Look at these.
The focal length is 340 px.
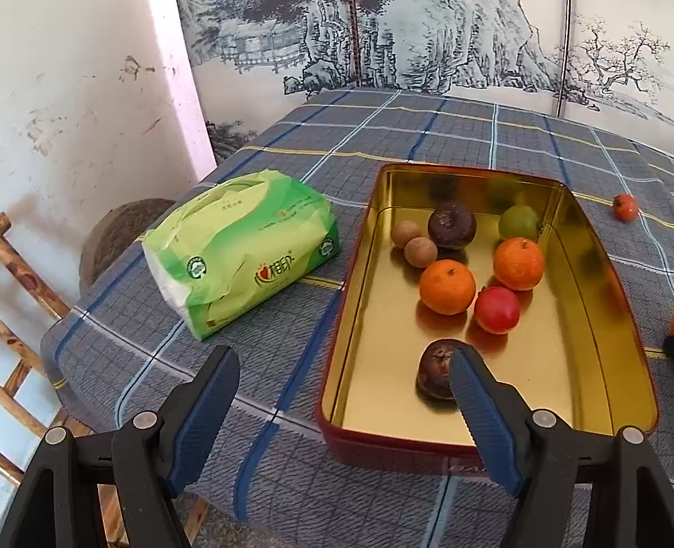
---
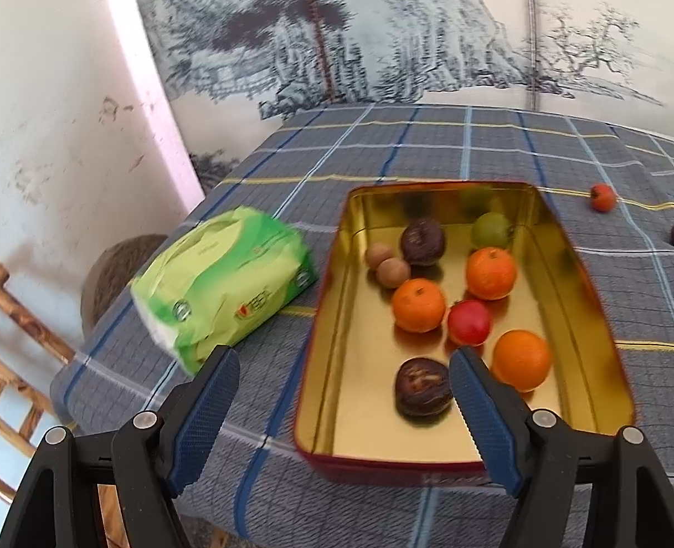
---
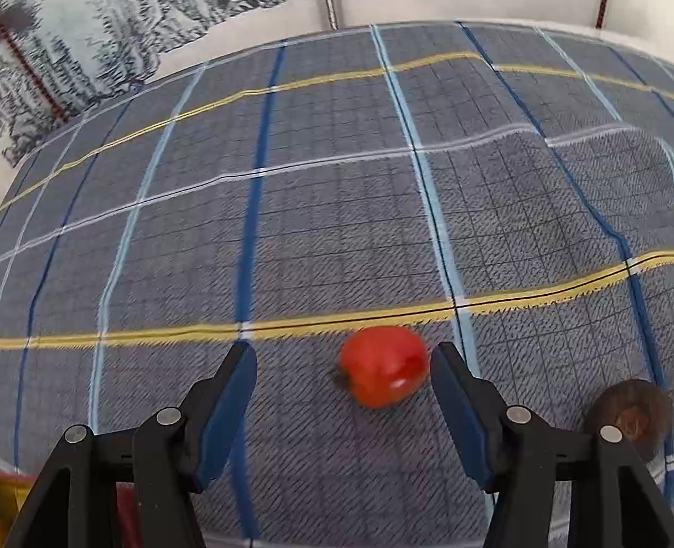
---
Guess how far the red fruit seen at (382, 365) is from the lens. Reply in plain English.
From the viewpoint of this photo, the red fruit seen at (382, 365) is 4.3 inches away.
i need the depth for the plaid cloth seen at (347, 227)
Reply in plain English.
Seen from the camera, the plaid cloth seen at (347, 227) lies at a depth of 7.0 inches.
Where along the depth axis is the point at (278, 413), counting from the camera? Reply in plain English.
The point at (278, 413) is at a depth of 5.4 inches.
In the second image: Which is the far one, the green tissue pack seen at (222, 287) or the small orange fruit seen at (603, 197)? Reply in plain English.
Measured from the camera, the farther of the green tissue pack seen at (222, 287) and the small orange fruit seen at (603, 197) is the small orange fruit.
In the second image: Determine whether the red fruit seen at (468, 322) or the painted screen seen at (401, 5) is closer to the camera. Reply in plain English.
For the red fruit seen at (468, 322) versus the painted screen seen at (401, 5), closer to the camera is the red fruit.
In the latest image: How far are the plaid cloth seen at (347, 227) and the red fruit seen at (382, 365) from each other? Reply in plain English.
The estimated distance from the red fruit seen at (382, 365) to the plaid cloth seen at (347, 227) is 3.4 inches.
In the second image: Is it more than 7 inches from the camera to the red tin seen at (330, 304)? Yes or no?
Yes
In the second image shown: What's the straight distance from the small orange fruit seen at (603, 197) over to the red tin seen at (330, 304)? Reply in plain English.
As the crow flies, the small orange fruit seen at (603, 197) to the red tin seen at (330, 304) is 12.5 inches.
